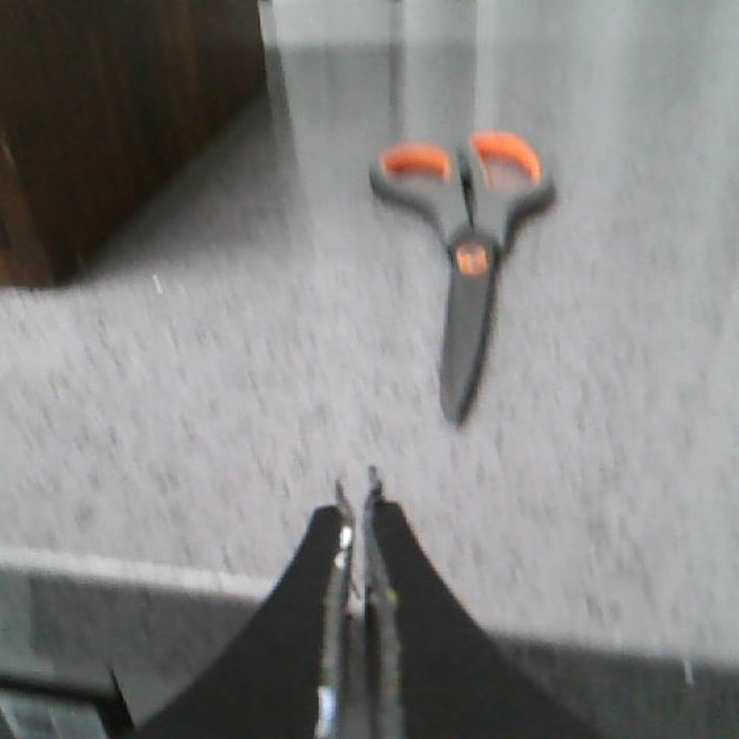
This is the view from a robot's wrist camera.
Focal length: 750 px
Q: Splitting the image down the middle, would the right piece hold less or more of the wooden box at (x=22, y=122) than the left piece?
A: less
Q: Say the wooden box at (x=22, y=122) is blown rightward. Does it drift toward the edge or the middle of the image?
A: the middle
